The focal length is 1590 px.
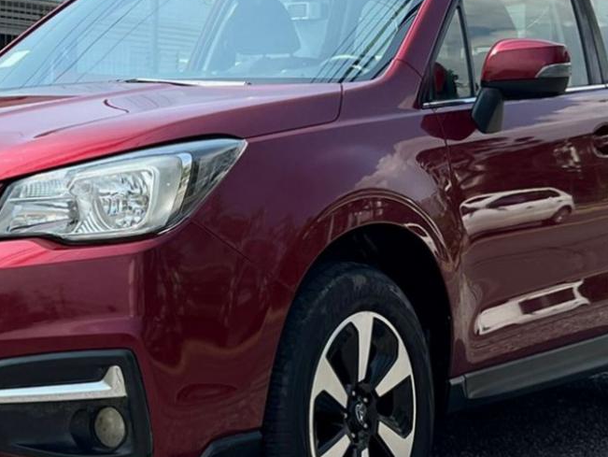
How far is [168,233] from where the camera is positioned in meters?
3.55

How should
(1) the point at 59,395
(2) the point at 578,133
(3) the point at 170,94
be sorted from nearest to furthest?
(1) the point at 59,395, (3) the point at 170,94, (2) the point at 578,133

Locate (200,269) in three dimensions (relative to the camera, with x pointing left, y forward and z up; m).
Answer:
(0.23, 3.58, -0.09)

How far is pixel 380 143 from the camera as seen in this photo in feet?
13.8

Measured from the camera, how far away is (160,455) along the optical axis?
3559 millimetres

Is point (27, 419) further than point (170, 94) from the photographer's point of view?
No

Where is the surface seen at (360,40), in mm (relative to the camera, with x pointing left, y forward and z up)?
(-162, 4584, 540)

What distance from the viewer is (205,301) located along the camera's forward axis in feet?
11.8

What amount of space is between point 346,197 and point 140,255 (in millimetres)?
685

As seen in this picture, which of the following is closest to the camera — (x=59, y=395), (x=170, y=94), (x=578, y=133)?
(x=59, y=395)

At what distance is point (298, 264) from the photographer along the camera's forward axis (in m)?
3.81

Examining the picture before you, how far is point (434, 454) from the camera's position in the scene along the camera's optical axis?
18.0 feet

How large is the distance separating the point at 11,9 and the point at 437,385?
6418 mm

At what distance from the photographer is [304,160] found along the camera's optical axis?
3.91 metres

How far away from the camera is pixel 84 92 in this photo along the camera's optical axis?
445 centimetres

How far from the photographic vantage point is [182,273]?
3551 millimetres

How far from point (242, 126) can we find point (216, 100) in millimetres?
219

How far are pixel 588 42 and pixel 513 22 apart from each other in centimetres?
52

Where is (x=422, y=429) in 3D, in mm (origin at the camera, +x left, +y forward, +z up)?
(-310, 4280, -526)

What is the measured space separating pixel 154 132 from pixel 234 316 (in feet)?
1.52

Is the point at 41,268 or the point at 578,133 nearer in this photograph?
the point at 41,268

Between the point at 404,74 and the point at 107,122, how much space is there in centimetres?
100
